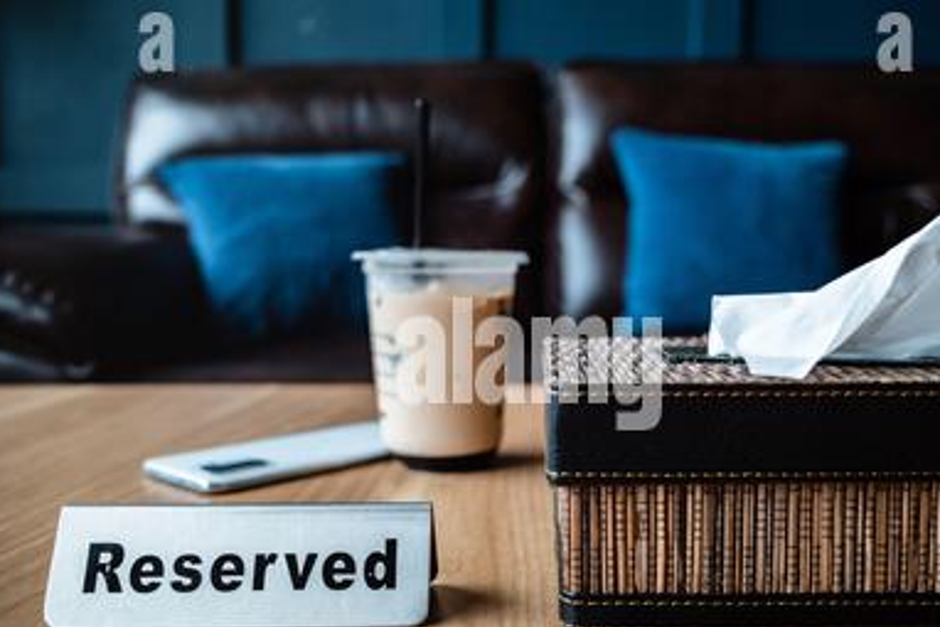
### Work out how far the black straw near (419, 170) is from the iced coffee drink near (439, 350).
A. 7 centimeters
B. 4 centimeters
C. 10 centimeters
C. 10 centimeters

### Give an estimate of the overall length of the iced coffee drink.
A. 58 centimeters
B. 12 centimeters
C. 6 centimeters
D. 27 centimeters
B. 12 centimeters

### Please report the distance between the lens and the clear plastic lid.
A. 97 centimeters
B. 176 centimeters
A. 97 centimeters

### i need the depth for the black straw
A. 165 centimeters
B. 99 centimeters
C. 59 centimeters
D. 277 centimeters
B. 99 centimeters

